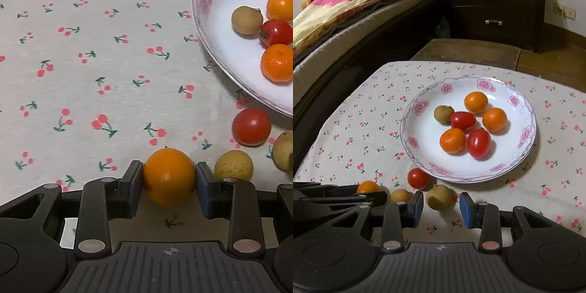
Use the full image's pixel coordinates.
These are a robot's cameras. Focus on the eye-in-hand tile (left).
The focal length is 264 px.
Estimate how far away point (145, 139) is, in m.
0.185
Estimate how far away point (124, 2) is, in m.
0.239
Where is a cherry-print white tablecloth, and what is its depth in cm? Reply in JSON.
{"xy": [65, 66], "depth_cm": 19.7}
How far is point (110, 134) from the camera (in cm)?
18.2
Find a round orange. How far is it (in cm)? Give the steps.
Pixel: (169, 177)
Endpoints: (169, 148), (169, 207)
Size in pixels = 207 - 148 = 59 px
Real size ≈ 3.4 cm
Depth = focal length × real size / size in pixels = 264 × 3.4 / 59 = 15.2 cm
